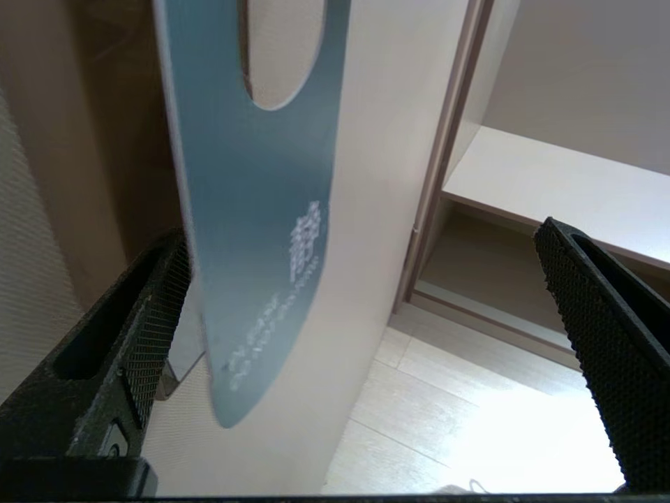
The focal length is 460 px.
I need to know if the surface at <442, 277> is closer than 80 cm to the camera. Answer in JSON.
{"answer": false}
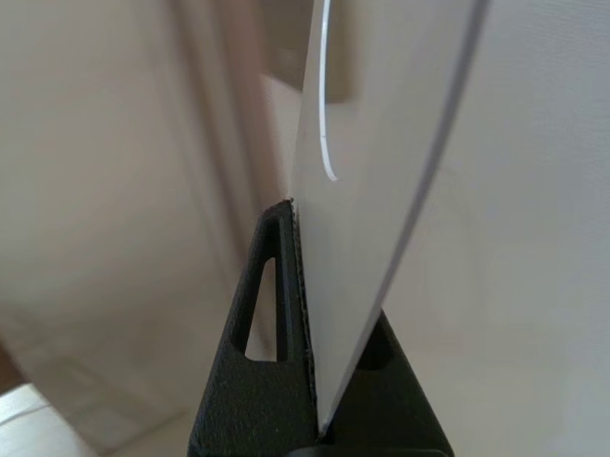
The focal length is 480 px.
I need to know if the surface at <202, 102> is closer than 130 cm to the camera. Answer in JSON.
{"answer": true}
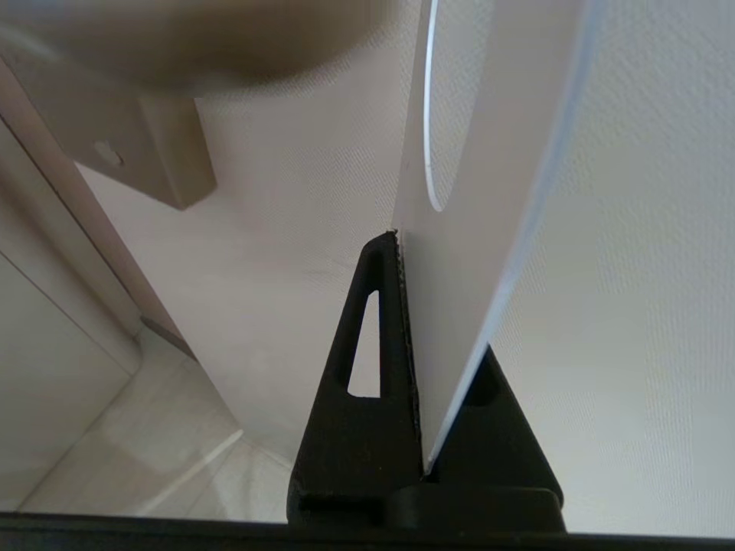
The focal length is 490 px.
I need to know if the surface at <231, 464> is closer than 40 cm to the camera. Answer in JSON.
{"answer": false}
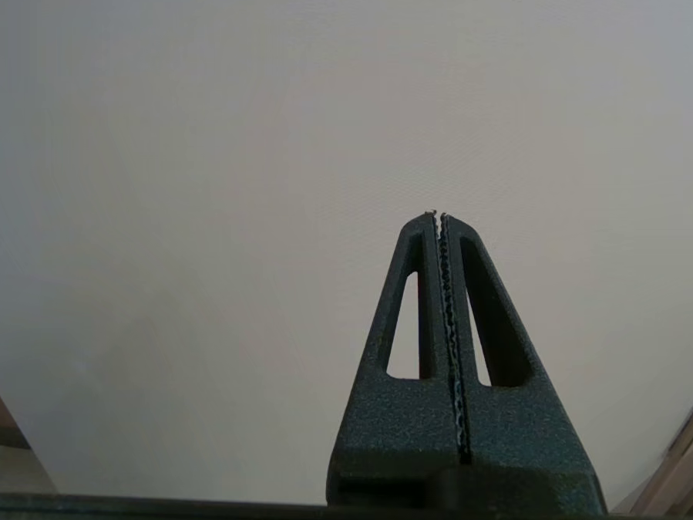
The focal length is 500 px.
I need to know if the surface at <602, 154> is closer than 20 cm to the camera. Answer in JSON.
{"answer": false}
